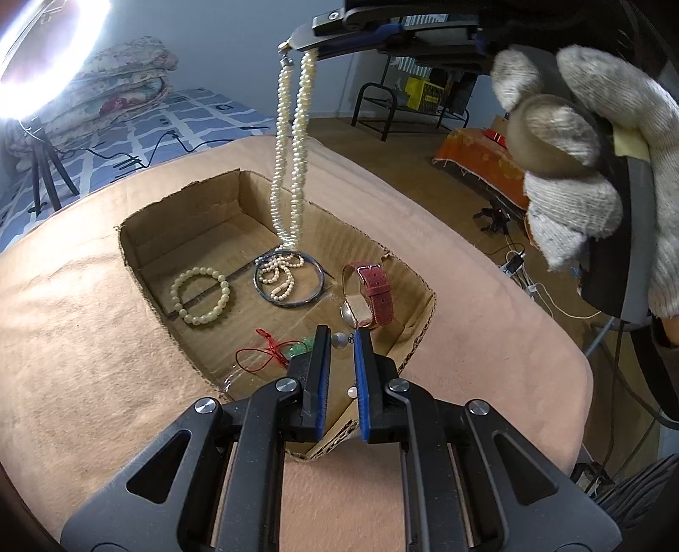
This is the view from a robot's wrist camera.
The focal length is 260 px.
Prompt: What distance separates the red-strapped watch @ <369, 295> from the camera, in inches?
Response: roughly 7.7 inches

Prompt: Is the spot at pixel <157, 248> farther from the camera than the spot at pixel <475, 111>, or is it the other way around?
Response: the spot at pixel <475, 111>

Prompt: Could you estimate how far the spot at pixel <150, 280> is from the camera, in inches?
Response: roughly 8.5 inches

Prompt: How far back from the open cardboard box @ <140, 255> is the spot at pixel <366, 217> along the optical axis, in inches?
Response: roughly 5.9 inches

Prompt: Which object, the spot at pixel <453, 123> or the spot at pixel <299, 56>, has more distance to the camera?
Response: the spot at pixel <453, 123>

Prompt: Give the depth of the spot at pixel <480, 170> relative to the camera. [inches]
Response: roughly 53.5 inches

